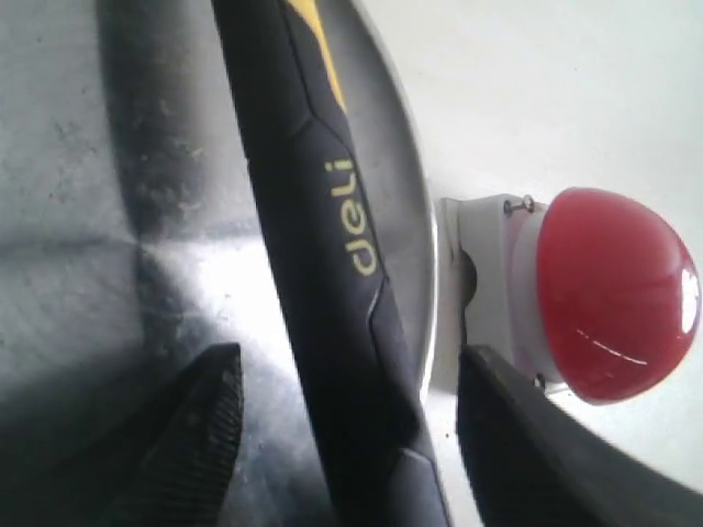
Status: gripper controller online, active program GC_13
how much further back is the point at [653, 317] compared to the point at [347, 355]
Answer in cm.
10.7
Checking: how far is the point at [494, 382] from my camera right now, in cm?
9.8
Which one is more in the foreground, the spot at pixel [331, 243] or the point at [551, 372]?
spot at pixel [331, 243]
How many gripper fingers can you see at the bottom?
Two
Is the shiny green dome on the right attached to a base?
Yes, but the dome is red, not green.
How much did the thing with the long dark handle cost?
I can't tell its price from the photo.
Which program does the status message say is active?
The active program is GC_13.
